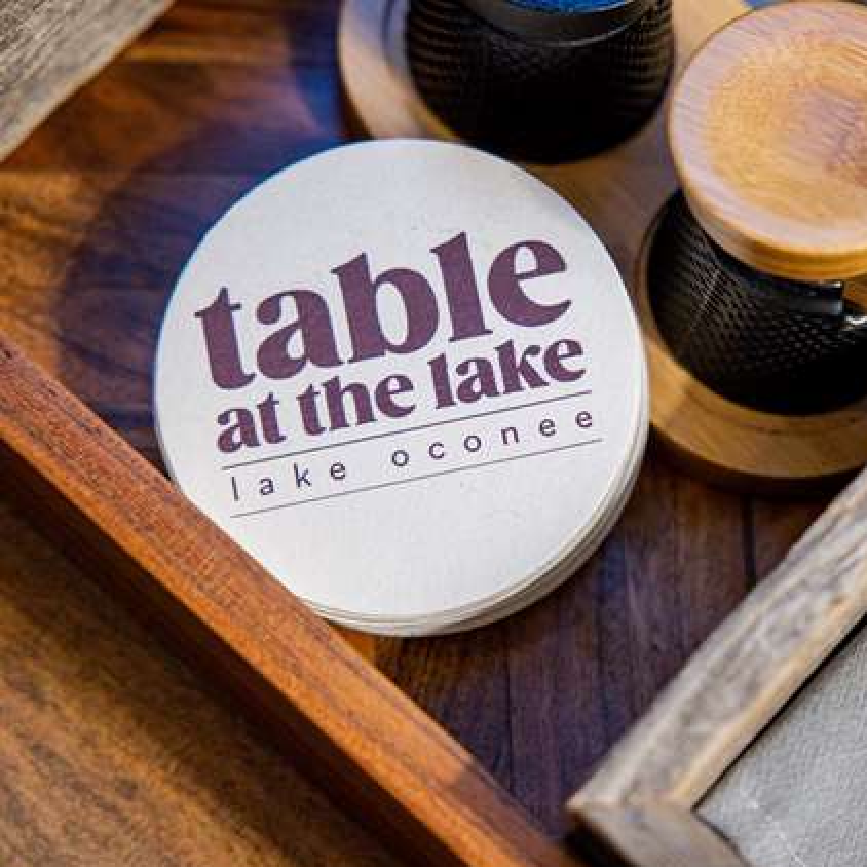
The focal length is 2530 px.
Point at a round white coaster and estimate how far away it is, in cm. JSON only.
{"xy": [405, 383], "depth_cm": 51.6}
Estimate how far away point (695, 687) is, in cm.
43.5
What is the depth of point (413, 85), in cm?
55.6
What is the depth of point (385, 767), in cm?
46.1
